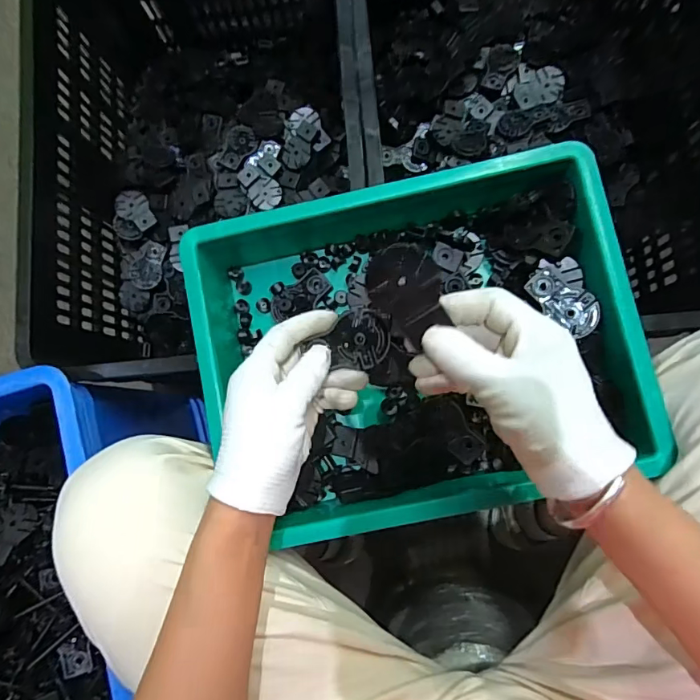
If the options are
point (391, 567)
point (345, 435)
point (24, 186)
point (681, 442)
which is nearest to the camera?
point (681, 442)

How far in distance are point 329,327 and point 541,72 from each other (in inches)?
19.46

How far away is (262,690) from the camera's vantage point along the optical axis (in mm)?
337

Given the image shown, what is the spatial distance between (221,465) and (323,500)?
165 mm

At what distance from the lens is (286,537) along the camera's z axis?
371mm

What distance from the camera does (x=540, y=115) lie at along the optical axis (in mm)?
601

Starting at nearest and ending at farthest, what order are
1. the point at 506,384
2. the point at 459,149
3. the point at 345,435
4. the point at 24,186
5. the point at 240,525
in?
the point at 506,384, the point at 240,525, the point at 345,435, the point at 24,186, the point at 459,149

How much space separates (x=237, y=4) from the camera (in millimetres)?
680

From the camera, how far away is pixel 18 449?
0.537 metres

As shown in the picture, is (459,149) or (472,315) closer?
(472,315)

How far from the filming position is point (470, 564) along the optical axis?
2.318 ft

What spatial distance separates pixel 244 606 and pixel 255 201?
486 mm

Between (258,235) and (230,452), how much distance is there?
0.222 m

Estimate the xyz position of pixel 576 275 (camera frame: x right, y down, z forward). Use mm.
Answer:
(192, -63, 410)

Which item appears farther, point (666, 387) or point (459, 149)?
point (459, 149)

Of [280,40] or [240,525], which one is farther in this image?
[280,40]

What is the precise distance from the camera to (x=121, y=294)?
64.5 cm

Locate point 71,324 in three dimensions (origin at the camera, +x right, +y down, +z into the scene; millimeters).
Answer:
(-317, -29, 550)

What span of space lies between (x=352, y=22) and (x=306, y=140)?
0.537 ft

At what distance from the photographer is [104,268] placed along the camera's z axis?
62.5 centimetres

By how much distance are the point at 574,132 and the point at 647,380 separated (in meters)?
0.380

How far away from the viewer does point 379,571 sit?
71.8 cm

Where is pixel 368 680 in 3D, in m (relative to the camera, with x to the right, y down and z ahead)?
(0.014, 0.264, 0.387)
